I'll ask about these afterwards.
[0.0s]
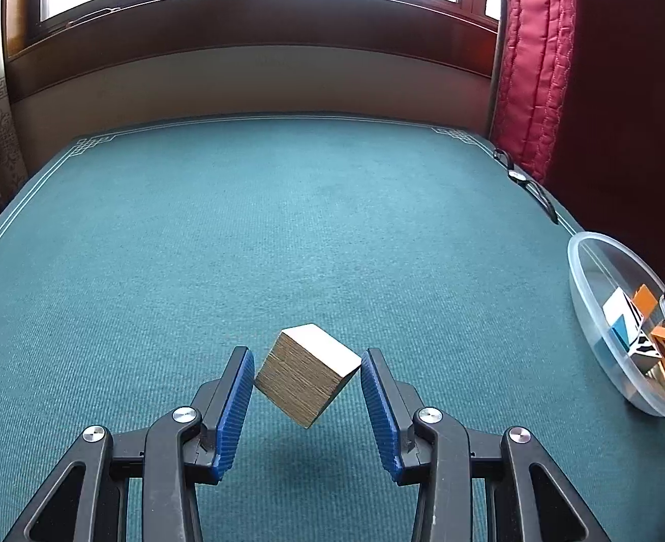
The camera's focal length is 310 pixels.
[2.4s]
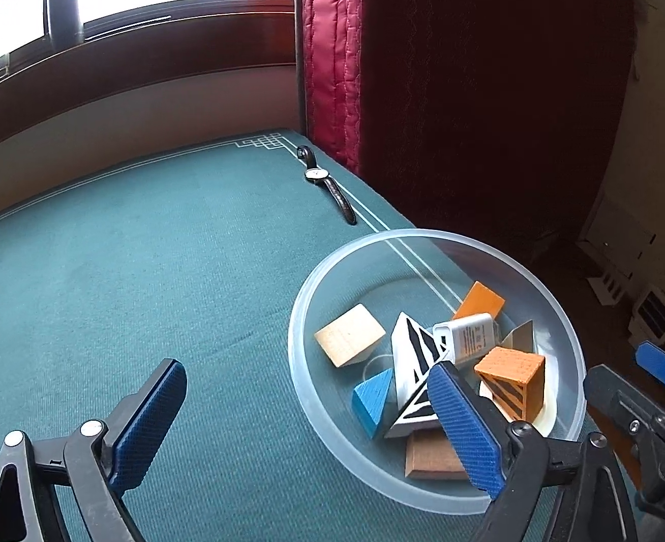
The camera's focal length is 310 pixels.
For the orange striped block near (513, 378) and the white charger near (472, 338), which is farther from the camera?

white charger

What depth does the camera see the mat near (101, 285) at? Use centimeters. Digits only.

23.5

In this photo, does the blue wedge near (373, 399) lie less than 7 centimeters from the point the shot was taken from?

No.

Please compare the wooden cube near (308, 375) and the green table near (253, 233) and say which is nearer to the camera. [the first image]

wooden cube

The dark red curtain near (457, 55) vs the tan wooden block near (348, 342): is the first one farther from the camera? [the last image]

Yes.

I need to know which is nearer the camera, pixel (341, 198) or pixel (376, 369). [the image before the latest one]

pixel (376, 369)

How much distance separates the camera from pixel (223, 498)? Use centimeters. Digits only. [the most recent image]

13.4

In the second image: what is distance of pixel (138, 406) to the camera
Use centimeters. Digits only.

7.3

